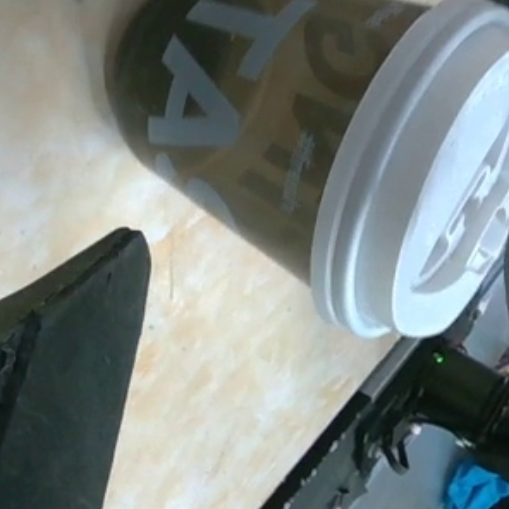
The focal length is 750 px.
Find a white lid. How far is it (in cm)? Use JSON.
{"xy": [446, 145], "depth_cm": 15.8}
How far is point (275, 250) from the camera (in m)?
0.186
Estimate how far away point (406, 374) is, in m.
0.591
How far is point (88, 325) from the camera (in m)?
0.111
